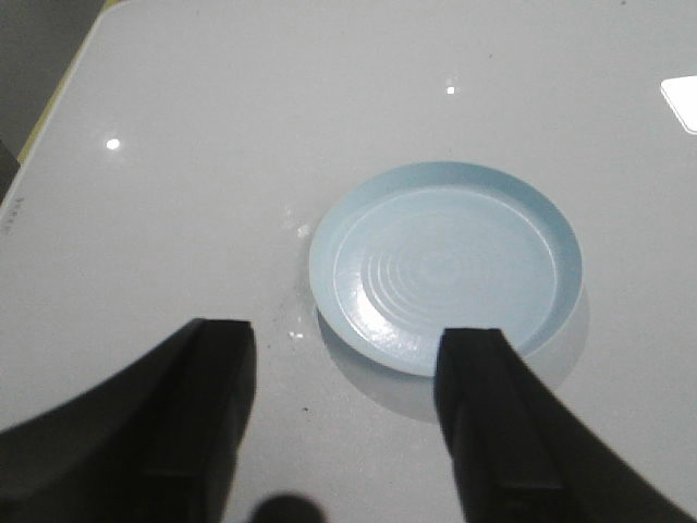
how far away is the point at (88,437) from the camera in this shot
Around 7.3 centimetres

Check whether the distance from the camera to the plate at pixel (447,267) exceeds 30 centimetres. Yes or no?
Yes

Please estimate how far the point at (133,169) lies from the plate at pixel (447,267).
Around 31.3 centimetres

